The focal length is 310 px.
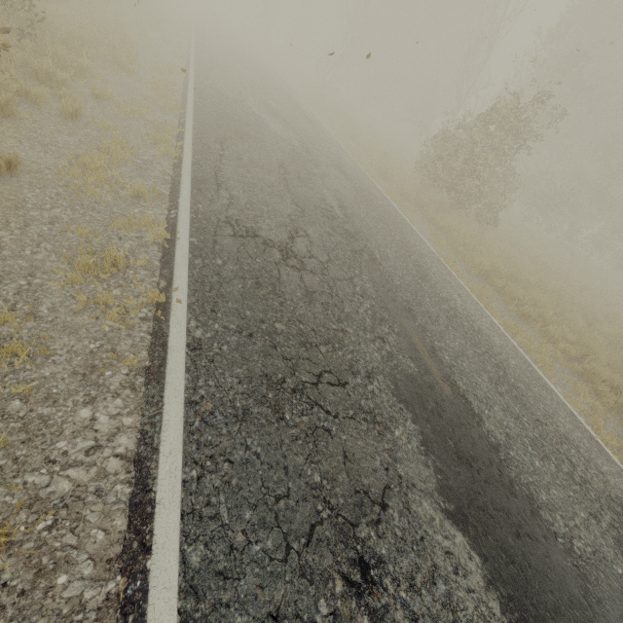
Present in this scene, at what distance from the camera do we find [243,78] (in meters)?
16.5

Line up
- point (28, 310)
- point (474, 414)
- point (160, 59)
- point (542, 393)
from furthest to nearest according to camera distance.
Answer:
point (160, 59), point (542, 393), point (474, 414), point (28, 310)

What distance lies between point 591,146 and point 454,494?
2782 centimetres

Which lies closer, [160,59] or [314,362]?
[314,362]

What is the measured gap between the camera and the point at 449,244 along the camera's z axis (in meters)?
11.4

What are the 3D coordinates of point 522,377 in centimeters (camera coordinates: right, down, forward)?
(408, 127, 602)

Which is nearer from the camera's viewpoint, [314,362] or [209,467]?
[209,467]

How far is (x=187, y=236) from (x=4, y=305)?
2281mm

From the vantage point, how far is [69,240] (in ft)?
12.6

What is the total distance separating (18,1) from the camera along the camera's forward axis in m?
7.21

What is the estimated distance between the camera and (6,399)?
2.42 metres

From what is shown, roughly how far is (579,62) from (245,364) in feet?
81.4

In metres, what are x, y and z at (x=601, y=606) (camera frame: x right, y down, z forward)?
(2.86, 2.92, 3.08)

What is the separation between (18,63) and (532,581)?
12.2m

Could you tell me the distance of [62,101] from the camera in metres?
5.76

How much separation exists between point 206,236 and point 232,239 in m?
0.39

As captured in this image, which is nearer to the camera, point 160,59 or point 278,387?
point 278,387

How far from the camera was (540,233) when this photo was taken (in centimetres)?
2517

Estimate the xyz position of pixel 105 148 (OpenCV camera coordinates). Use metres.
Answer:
(-3.73, -2.96, 5.65)

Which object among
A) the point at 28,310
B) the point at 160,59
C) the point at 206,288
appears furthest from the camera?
the point at 160,59

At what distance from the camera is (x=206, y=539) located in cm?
220

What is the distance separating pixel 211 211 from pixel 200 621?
203 inches

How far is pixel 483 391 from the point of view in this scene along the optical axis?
494cm
